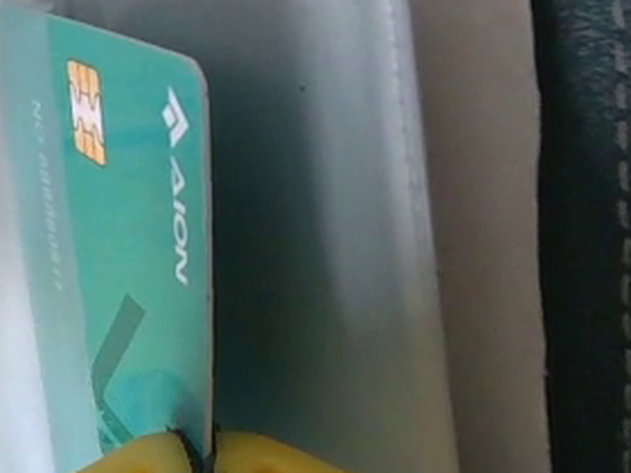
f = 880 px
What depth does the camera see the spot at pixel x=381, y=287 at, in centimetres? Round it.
Approx. 8 centimetres

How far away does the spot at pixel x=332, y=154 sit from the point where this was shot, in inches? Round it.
Approx. 3 inches

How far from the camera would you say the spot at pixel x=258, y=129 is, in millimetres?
Approx. 85 millimetres

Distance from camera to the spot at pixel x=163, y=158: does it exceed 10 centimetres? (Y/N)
N

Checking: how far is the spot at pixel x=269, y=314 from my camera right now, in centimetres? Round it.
Approx. 9 centimetres

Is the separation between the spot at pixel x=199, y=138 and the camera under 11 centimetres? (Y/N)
Y

